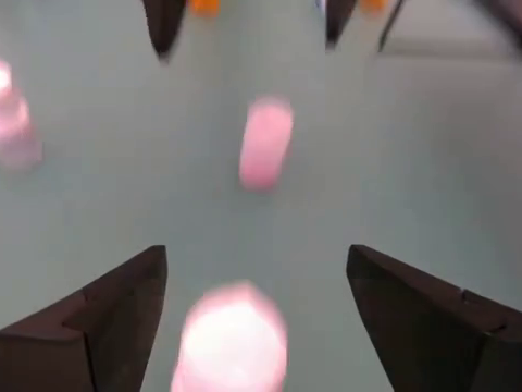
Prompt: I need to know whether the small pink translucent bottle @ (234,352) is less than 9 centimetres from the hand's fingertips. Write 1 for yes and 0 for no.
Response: 1

